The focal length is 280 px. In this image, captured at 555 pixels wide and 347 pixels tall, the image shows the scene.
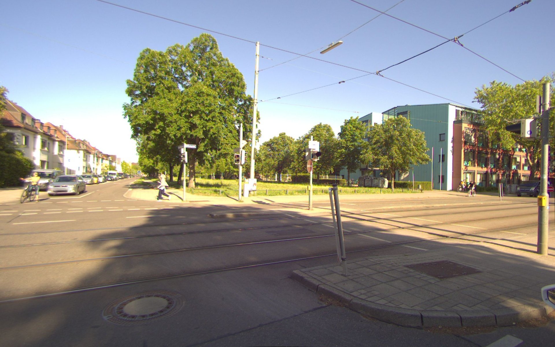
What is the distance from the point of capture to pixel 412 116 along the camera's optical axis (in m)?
50.2

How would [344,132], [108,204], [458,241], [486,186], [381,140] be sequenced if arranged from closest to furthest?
1. [458,241]
2. [108,204]
3. [381,140]
4. [344,132]
5. [486,186]

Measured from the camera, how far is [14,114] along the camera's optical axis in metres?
38.1

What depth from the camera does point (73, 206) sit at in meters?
13.0

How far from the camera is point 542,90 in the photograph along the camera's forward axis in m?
5.91

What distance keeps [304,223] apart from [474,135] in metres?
49.2

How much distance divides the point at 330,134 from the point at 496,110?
24341 mm

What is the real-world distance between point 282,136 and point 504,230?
2237 inches

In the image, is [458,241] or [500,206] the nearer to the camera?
[458,241]

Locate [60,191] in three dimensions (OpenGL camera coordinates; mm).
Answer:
(-15468, -1088, -20092)

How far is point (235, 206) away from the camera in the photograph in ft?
46.2

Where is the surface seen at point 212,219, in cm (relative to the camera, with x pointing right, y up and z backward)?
(-217, -137, -921)

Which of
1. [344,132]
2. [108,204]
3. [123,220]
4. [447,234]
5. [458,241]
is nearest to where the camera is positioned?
[458,241]

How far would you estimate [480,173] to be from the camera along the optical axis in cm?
4819

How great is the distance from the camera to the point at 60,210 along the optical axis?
11.2 m

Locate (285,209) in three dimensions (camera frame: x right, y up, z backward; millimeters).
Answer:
(261, -1410, -12194)

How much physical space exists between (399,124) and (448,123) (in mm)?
16342

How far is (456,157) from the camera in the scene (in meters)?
44.6

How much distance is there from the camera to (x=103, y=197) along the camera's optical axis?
18.0 metres

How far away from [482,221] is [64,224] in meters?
13.7

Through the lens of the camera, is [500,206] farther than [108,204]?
Yes

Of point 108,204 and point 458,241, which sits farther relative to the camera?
point 108,204

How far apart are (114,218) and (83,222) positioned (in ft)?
3.38
